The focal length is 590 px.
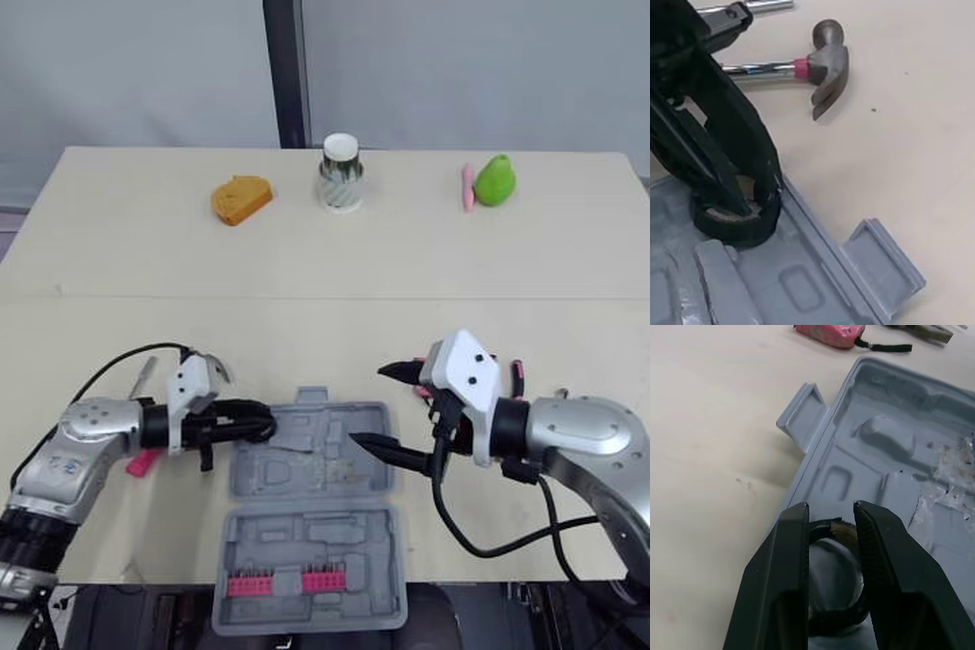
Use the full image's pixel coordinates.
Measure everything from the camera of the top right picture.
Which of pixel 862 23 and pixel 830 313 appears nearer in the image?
pixel 830 313

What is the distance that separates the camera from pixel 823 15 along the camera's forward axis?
422 millimetres

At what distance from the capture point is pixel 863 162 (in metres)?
0.327

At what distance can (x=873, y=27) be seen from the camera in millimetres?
412

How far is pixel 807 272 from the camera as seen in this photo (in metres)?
0.266

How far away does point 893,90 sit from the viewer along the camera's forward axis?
0.368 meters

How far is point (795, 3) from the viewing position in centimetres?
43.2

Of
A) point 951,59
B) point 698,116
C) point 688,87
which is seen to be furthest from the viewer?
point 951,59

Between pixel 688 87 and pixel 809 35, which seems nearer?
pixel 688 87

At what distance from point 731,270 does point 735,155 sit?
0.055 m

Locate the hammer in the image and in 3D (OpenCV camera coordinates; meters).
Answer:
(791, 66), at (-0.014, -0.058, 0.366)

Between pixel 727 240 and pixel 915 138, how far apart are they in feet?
0.419

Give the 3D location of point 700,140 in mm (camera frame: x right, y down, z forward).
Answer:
(-50, -10, 262)

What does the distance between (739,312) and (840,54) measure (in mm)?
182

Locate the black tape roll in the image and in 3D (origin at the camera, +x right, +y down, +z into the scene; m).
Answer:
(721,228), at (-0.042, 0.030, 0.270)

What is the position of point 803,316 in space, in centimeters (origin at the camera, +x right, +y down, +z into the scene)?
(-0.4, 6.6, 25.1)

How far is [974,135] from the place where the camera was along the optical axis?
34.2 cm

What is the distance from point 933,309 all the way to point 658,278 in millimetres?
125

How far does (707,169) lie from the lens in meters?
0.261
